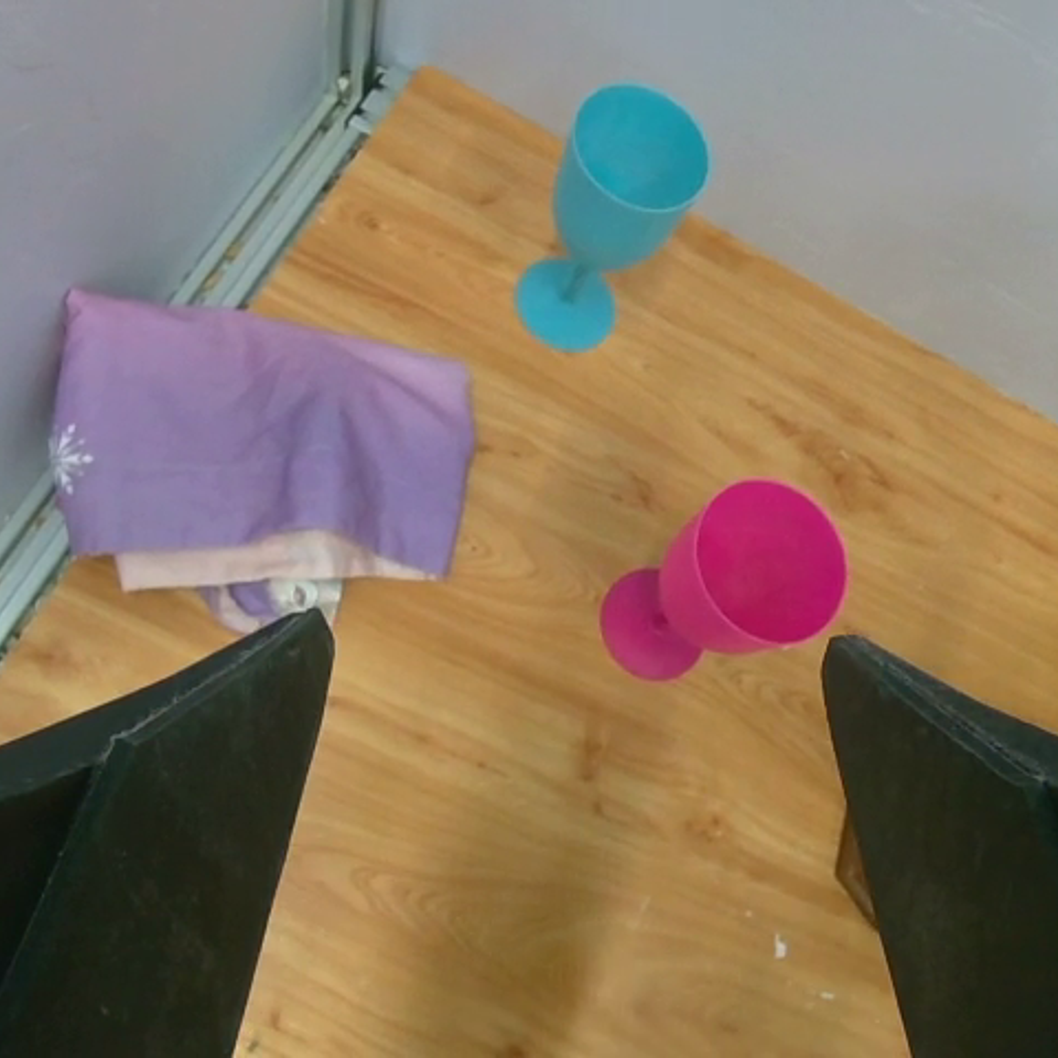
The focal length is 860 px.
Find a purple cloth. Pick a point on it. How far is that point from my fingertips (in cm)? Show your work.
Where the fingertips would meet: pixel (571, 644), depth ≈ 14.9 cm
Purple cloth: pixel (212, 428), depth ≈ 48.7 cm
Forward = object depth - fingertip depth = 48.7 - 14.9 = 33.8 cm
Right of the fingertips ≈ -20.5 cm
Down from the fingertips ≈ -8.0 cm
Straight-line distance = √(forward² + right² + down²) = √(33.8² + (-20.5)² + (-8.0)²) = 40.3 cm
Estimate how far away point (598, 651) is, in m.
0.56
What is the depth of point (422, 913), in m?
0.48
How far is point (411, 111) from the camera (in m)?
0.64
